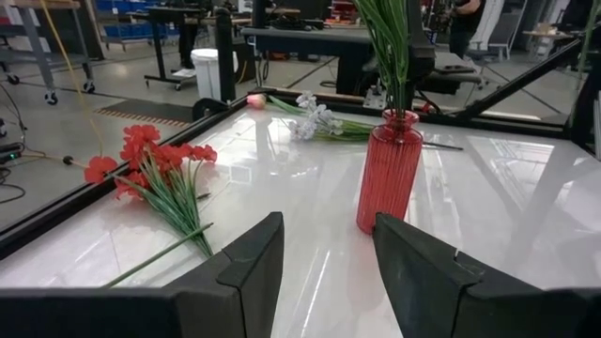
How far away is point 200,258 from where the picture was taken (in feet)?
0.993

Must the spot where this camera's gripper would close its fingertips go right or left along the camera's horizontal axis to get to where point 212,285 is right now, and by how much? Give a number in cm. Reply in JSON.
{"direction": "left", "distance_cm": 2.7}

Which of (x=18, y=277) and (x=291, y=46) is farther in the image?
(x=291, y=46)

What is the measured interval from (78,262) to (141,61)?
608.9 centimetres

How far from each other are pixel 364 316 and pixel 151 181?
280 millimetres

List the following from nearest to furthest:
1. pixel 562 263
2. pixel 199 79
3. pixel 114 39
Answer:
pixel 562 263
pixel 199 79
pixel 114 39

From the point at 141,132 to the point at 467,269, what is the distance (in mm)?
407

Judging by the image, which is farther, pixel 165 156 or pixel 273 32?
pixel 273 32

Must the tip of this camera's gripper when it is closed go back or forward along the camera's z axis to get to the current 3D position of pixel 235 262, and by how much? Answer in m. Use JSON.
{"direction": "back", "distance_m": 0.042}

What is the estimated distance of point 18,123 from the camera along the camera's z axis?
289.8 cm

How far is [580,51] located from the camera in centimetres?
59.8

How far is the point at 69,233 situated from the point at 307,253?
25.8 cm

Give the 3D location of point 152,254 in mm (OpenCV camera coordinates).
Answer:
(-152, 84, 305)

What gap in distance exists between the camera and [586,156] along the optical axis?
58.0cm

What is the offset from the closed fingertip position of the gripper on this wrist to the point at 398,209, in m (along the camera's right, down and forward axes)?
(0.094, 0.022, 0.221)

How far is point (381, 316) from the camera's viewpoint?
257mm

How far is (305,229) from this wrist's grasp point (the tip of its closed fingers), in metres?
0.247

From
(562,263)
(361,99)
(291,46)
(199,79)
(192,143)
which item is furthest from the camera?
(199,79)

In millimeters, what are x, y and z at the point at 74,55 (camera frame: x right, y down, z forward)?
(-2948, -1495, 3878)

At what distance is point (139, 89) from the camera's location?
163.83 inches

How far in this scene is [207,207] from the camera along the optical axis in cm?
37.7

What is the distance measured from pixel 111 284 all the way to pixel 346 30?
1.117 metres

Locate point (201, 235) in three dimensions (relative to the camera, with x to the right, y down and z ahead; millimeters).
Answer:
(-107, 67, 319)

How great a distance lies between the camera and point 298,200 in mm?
402

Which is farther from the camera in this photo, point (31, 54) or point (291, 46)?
point (31, 54)

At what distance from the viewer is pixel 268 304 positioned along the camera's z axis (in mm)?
80

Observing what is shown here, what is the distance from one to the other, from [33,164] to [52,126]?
85.9 centimetres
